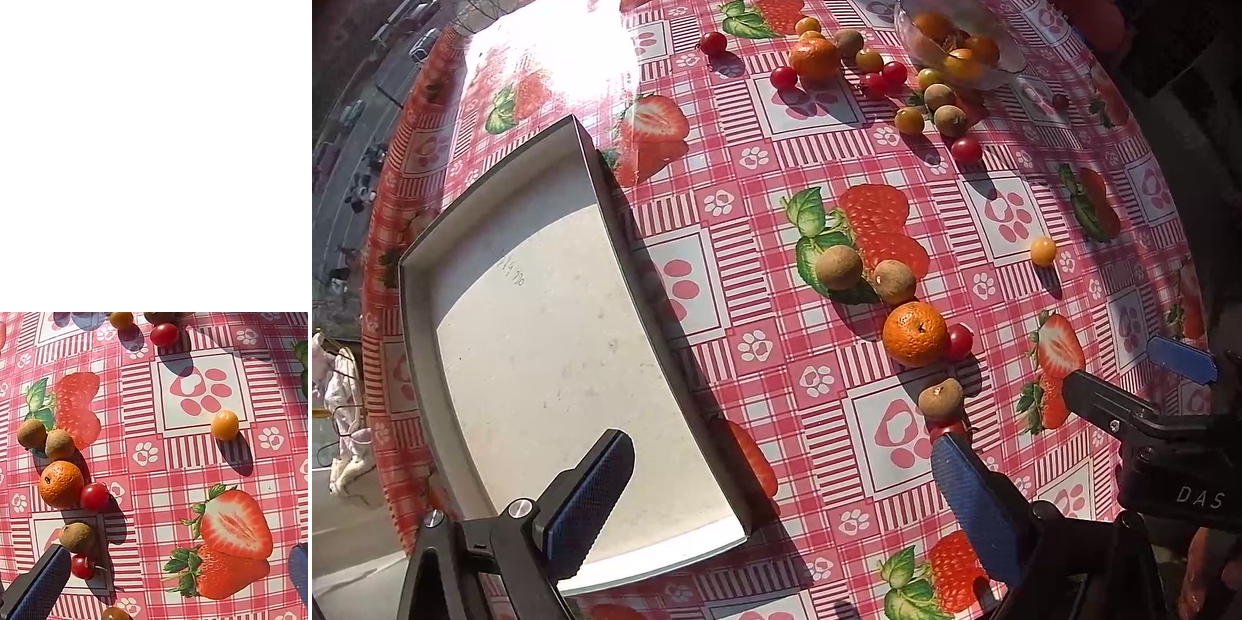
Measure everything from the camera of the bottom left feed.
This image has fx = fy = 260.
Input: Estimate the camera's range to the single yellow fruit at [224, 425].
(1) 29 cm (2) 18 cm
Output: 2
Input: Tell me if the single yellow fruit at [224, 425] is wider than 4 cm.
(1) Yes (2) No
Output: 2
